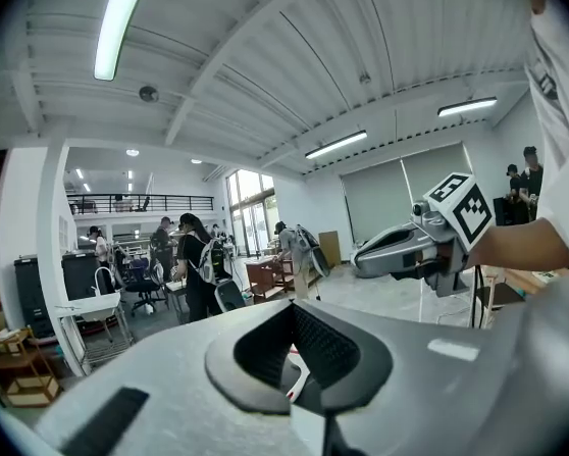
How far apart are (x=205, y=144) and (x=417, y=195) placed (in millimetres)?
4913

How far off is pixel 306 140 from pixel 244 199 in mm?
3389

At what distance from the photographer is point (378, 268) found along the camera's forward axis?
18.3 centimetres

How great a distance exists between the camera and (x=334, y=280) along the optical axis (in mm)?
3249

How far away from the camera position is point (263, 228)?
5.155m

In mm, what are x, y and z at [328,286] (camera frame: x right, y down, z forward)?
(908, 1200, 2987)

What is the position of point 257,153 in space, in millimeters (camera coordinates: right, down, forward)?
(-565, -1549, 2990)

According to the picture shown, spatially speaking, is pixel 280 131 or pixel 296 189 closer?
pixel 280 131

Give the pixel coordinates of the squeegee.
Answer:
(298, 376)

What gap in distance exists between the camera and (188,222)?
146.1 cm

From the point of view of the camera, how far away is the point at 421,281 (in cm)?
205.0

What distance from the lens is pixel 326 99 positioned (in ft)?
5.654

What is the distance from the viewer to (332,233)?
4.476 meters

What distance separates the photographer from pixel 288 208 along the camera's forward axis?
5.230 meters

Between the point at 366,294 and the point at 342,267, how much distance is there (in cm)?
179.2

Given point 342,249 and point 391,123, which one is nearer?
point 391,123

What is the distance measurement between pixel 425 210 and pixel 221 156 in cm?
294.3

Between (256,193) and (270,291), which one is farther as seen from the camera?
(256,193)
